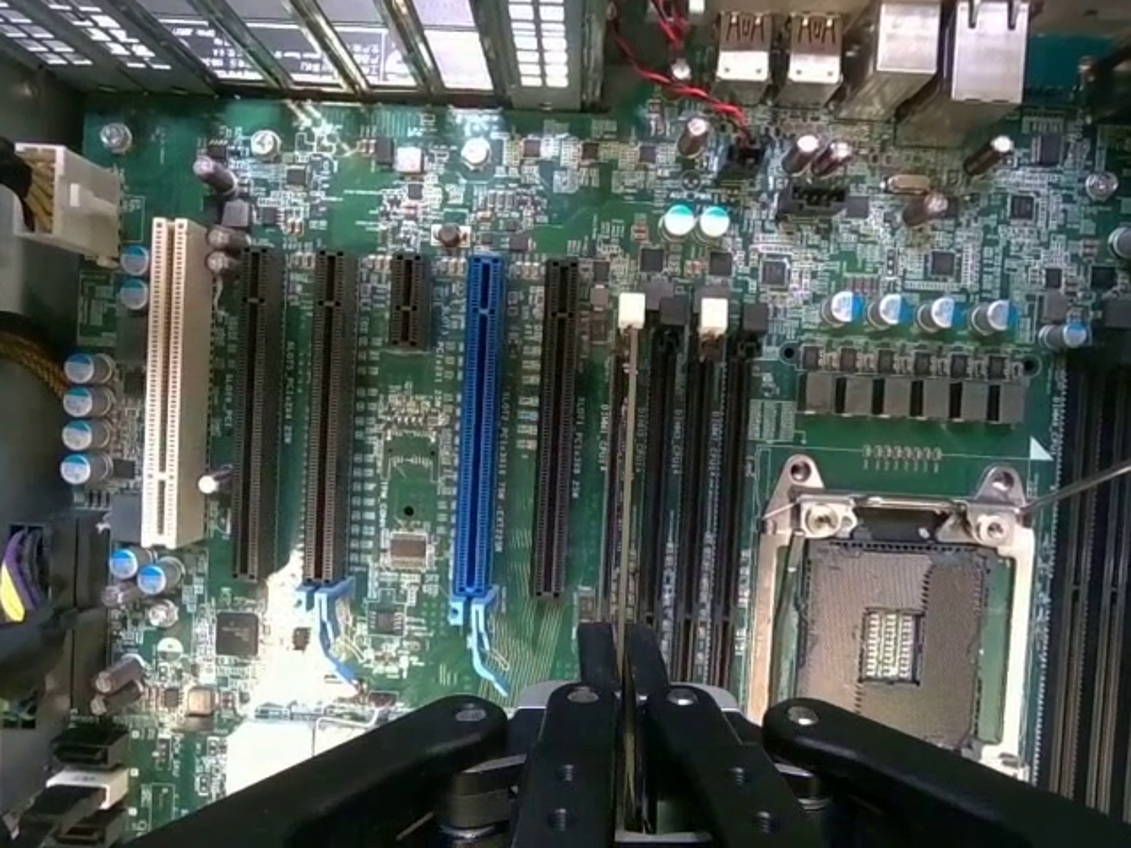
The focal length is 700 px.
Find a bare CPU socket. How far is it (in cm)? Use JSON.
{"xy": [895, 620], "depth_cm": 19.0}
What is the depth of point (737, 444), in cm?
18.8
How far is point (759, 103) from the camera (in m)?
0.187
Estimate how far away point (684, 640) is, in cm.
19.1
